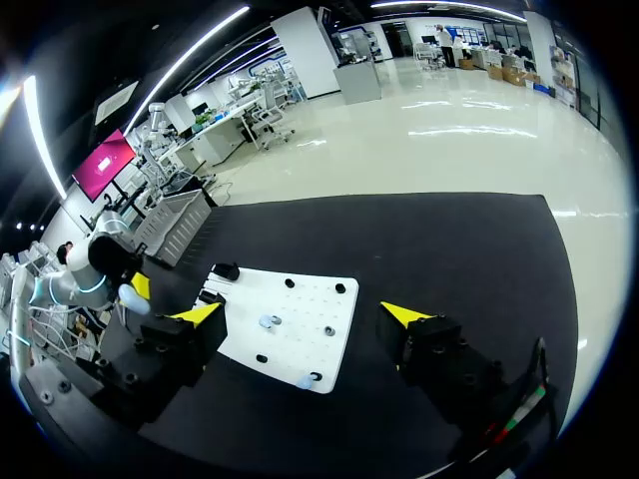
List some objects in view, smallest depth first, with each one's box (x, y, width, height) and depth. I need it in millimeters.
white perforated board: [203, 268, 155, 125]; 270 mm
light blue plastic part: [259, 314, 15, 14]; 279 mm
black plastic part: [199, 289, 27, 16]; 331 mm
black plastic part: [213, 262, 27, 19]; 352 mm
gray plastic crate: [134, 190, 77, 76]; 457 mm
office chair: [252, 84, 43, 66]; 2843 mm

